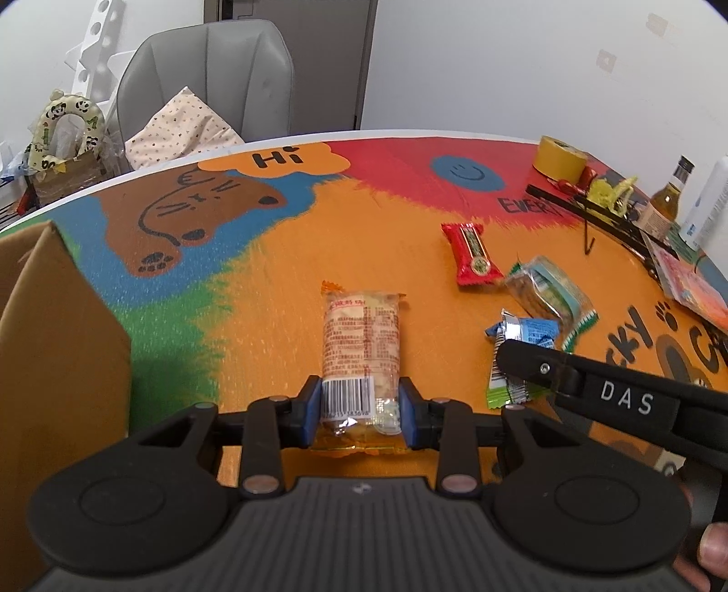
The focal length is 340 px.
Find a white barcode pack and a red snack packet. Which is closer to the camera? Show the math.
White barcode pack: at (360, 383), depth ≈ 14.5 cm
Red snack packet: at (476, 268), depth ≈ 22.3 cm
Comparison: 14.5 < 22.3
Closer: white barcode pack
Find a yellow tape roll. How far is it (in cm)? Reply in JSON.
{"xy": [559, 161], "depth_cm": 38.7}
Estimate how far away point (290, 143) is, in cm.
36.6
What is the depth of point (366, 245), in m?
0.251
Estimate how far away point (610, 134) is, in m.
0.584
